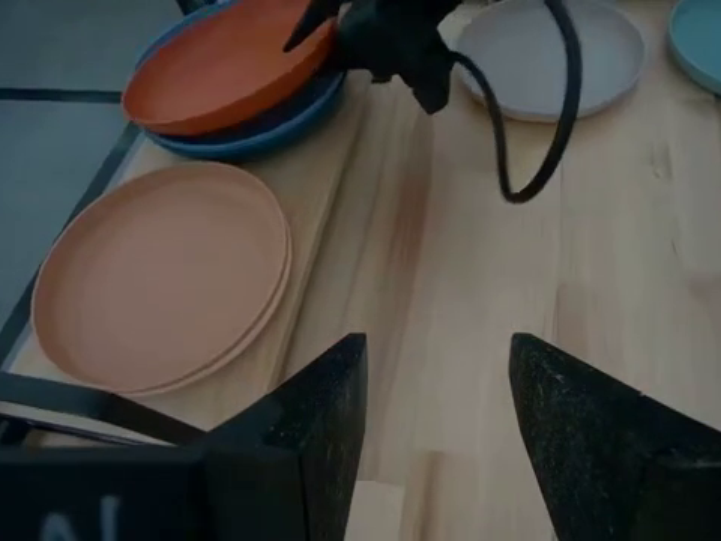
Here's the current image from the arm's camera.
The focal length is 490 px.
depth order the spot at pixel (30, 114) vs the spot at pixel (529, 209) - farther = spot at pixel (30, 114)
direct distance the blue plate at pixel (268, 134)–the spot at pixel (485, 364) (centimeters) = 24.5
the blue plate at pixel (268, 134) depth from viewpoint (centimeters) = 39.6
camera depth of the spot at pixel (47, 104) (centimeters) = 217.5
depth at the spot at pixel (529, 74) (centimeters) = 48.4
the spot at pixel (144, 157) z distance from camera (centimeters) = 45.5
